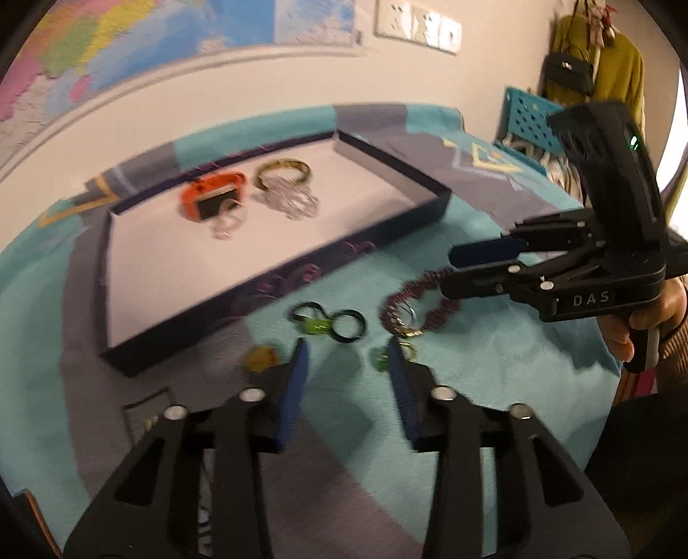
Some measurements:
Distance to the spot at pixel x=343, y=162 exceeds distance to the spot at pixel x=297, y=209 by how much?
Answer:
7.9 cm.
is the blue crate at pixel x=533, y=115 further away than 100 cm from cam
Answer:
No.
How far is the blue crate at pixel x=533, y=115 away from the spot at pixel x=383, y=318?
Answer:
88.2 cm.
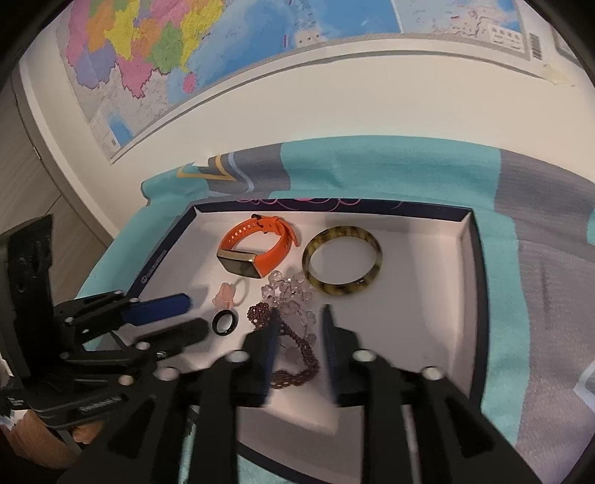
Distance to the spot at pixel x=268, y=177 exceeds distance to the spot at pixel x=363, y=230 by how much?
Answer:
12.1 cm.
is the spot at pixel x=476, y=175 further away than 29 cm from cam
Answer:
No.
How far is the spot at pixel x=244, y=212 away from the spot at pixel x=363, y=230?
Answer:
12.6 cm.
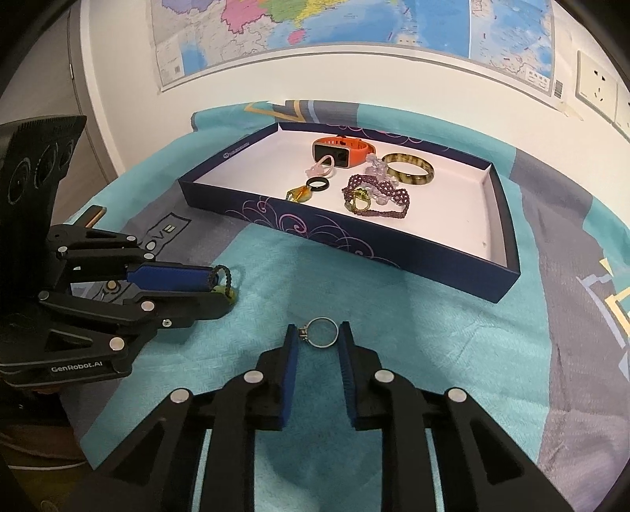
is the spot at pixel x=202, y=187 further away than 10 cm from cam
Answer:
Yes.
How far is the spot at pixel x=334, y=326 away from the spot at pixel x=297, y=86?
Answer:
42.0 cm.
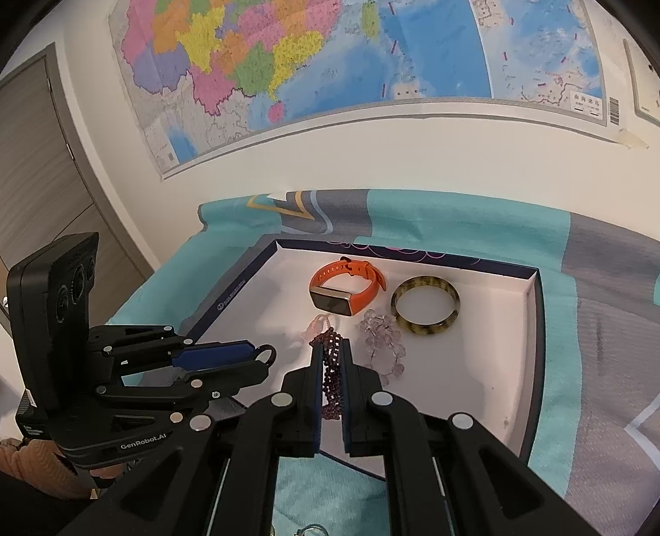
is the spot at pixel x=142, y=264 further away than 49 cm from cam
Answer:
Yes.
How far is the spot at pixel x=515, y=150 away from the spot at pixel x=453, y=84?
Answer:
9.1 cm.
